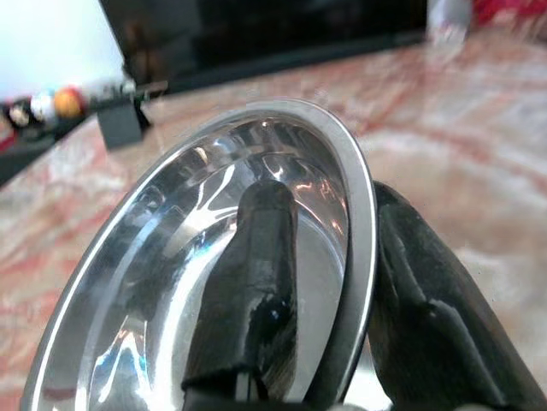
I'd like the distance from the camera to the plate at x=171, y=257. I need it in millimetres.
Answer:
From the lens, the plate at x=171, y=257 is about 169 mm away.
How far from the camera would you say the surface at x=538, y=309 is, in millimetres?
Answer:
The camera sees the surface at x=538, y=309 at a depth of 193 mm.
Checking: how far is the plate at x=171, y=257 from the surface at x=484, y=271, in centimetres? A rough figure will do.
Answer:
The distance of the plate at x=171, y=257 from the surface at x=484, y=271 is about 19 cm.
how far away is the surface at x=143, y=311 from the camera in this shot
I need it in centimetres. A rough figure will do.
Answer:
The camera sees the surface at x=143, y=311 at a depth of 16 cm.
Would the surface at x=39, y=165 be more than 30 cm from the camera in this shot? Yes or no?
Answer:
yes
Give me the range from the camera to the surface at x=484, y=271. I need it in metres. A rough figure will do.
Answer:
From the viewpoint of this photo, the surface at x=484, y=271 is 0.22 m away.
